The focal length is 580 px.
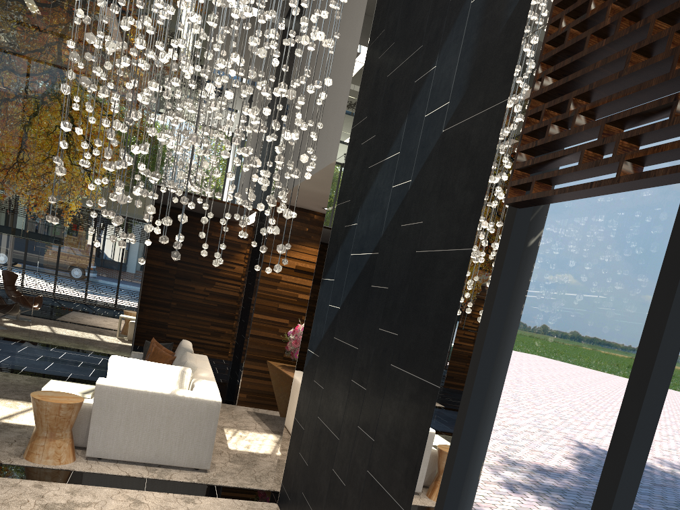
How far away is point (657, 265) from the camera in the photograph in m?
1.41

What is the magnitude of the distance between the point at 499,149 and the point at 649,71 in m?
0.82

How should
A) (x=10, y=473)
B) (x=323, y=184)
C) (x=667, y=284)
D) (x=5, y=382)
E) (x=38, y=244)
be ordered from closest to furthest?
(x=667, y=284) → (x=10, y=473) → (x=323, y=184) → (x=5, y=382) → (x=38, y=244)

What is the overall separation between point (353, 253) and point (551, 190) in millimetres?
2218

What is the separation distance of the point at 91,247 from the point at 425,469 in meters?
7.62

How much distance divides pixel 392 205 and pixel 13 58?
632 cm

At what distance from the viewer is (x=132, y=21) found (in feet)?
9.73

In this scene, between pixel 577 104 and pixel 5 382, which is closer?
pixel 577 104

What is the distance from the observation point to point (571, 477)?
1448mm

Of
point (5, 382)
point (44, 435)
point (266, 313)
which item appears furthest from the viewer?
point (266, 313)

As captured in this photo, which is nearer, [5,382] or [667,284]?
[667,284]

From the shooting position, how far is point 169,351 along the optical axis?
22.0 ft

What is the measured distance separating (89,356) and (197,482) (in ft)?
15.7

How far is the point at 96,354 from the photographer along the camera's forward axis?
863 cm

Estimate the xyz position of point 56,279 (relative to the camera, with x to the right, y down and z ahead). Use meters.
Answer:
(-4.10, 0.36, 8.53)

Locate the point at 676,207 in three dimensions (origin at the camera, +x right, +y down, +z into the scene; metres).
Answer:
(0.78, -0.10, 1.41)

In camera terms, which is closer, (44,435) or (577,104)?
(577,104)

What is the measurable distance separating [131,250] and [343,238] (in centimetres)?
554

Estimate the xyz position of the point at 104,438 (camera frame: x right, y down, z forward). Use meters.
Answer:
(-1.97, 1.50, 4.61)

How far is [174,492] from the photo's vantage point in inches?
168

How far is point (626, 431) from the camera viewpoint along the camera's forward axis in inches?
49.8

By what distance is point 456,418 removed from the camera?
2.10m

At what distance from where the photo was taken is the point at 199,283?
11911 mm
